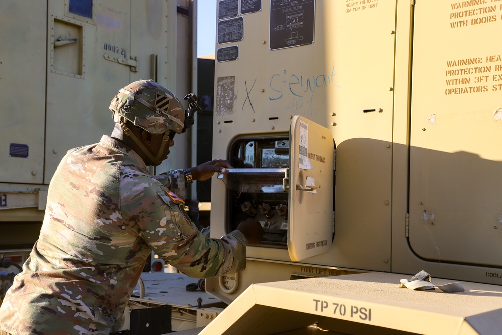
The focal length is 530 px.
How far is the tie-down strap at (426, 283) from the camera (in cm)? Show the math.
Edges: (399, 280), (462, 285)
True size ≈ 21.4 cm
Apparent size = √((462 - 399)² + (285 - 280)²) = 63 px
Distance = focal length · true size / apparent size = 530 · 21.4 / 63 = 180.0 cm
